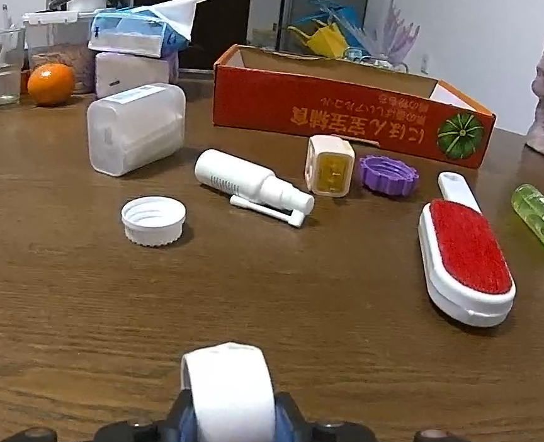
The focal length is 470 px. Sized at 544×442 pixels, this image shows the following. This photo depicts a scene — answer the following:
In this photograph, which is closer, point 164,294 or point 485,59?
point 164,294

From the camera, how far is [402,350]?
0.756 ft

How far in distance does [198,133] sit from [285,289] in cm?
28.0

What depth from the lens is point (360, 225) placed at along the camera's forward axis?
0.350 metres

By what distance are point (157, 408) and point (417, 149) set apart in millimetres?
442

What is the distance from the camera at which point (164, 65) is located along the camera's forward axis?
0.575 m

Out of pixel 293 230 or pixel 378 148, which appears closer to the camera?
pixel 293 230

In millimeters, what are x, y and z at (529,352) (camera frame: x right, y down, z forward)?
(154, 72, 241)

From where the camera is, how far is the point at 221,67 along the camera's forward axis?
1.610 feet

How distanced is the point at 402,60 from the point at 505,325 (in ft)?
7.219

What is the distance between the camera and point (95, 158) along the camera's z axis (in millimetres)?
372

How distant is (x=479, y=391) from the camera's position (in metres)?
0.210

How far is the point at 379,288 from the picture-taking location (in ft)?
0.916

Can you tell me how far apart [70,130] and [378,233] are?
0.340 m

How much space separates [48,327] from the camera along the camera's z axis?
210 millimetres

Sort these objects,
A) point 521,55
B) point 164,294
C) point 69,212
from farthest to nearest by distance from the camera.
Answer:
point 521,55, point 69,212, point 164,294

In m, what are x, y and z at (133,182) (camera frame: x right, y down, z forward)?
(-0.110, -0.032, 0.366)

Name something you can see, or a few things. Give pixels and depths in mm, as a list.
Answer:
- short white cylinder cap [230,412]: 128 mm
